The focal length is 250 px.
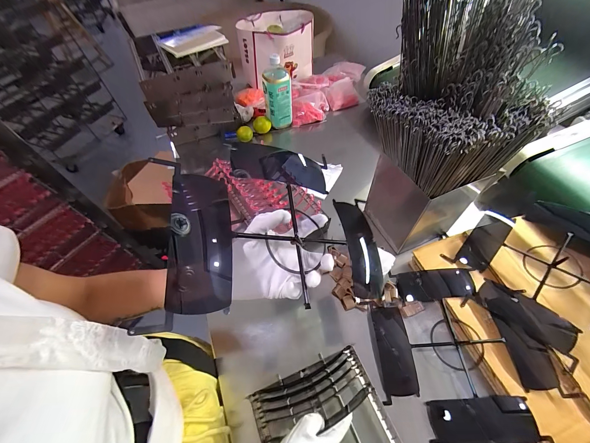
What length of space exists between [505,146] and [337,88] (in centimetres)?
70.1

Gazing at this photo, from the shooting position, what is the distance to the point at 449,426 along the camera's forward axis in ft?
1.603

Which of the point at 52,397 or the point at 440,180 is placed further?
the point at 440,180

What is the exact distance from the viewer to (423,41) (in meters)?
0.398

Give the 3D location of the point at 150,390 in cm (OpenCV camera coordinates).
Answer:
(-17.8, 20.7, 30.9)

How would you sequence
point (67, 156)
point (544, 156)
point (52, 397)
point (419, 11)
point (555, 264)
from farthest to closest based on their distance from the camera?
point (67, 156), point (544, 156), point (555, 264), point (419, 11), point (52, 397)

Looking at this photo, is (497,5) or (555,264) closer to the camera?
(497,5)

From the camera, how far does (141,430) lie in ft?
0.924

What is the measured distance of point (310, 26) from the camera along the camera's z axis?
37.28 inches

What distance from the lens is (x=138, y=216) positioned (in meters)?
1.145

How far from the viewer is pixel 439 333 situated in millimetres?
515

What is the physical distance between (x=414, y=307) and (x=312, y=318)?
323 mm

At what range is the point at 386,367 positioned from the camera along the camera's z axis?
1.813ft

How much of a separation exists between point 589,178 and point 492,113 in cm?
42.0

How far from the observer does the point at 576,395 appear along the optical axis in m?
0.413

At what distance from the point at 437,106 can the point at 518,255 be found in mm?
380

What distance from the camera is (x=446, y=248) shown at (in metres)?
0.582

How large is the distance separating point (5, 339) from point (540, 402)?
2.216ft

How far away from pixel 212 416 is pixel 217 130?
81.1cm

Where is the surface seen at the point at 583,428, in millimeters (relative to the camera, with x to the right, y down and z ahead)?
(454, 325, 396)

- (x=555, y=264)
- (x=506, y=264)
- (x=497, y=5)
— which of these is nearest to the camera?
(x=497, y=5)

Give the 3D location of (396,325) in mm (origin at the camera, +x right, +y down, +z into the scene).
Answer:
(228, 234, 566)

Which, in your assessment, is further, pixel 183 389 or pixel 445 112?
pixel 445 112
